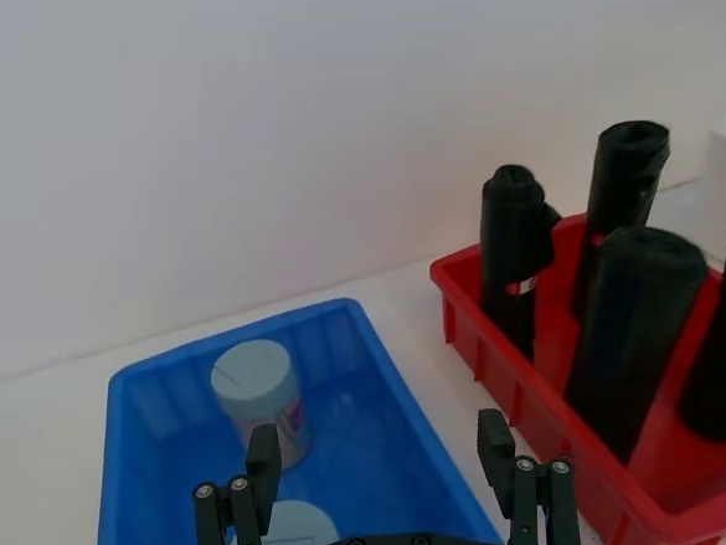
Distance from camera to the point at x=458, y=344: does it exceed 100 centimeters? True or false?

false

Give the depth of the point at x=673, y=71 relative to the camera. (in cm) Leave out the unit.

48.9

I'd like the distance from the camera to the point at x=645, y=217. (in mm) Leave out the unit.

338

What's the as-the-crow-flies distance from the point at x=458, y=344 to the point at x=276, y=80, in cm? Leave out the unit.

25.1

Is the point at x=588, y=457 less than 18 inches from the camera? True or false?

true

